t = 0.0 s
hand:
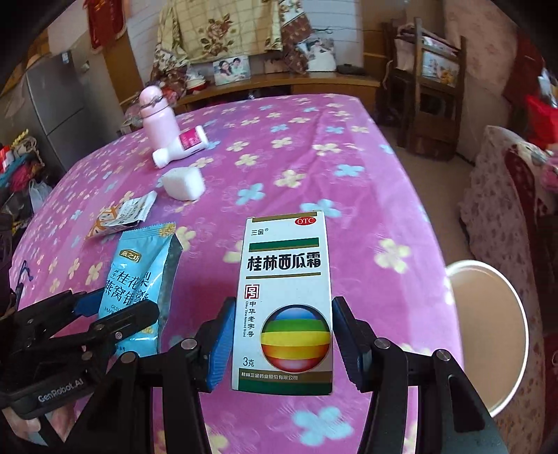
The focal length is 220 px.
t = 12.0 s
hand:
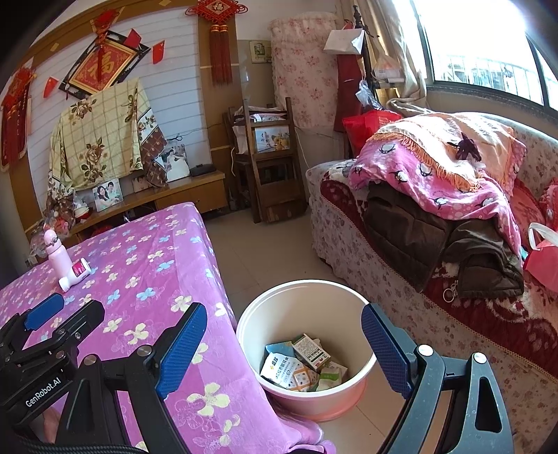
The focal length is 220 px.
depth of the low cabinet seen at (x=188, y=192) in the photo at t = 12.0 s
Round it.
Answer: 142 centimetres
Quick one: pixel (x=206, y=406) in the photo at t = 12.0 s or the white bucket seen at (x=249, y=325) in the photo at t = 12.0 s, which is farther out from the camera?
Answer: the white bucket seen at (x=249, y=325) in the photo at t = 12.0 s
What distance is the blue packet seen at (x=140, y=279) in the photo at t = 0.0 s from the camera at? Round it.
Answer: 14 centimetres
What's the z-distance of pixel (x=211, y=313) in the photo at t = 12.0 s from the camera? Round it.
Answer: 31 centimetres
